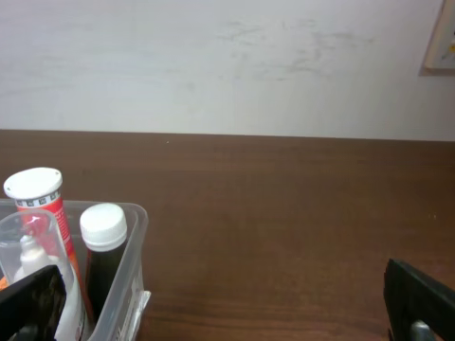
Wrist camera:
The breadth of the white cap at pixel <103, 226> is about 0.028 meters.
